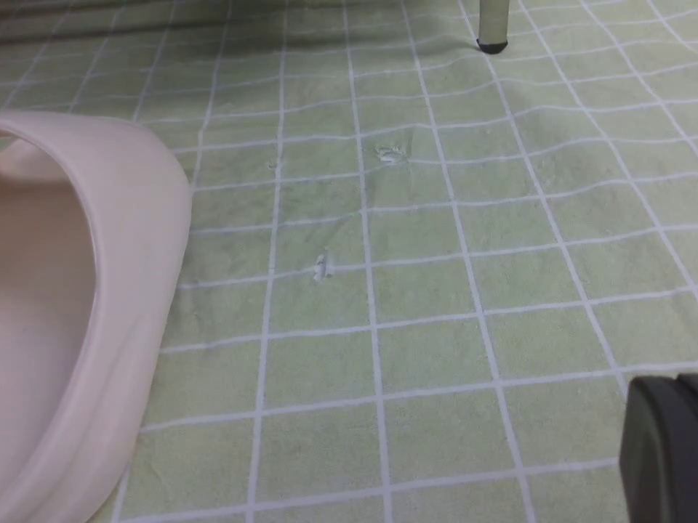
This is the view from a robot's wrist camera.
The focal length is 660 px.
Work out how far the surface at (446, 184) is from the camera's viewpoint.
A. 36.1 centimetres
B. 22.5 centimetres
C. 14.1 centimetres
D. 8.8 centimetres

A.

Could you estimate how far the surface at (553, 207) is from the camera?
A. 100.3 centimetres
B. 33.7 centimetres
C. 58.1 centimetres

B.

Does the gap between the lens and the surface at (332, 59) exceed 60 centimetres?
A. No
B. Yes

A.

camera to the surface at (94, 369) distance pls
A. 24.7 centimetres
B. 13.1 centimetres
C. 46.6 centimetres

A.

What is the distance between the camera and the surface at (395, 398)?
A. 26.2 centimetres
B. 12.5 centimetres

A.

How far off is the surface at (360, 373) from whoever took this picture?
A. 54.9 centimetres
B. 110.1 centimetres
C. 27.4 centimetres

C.

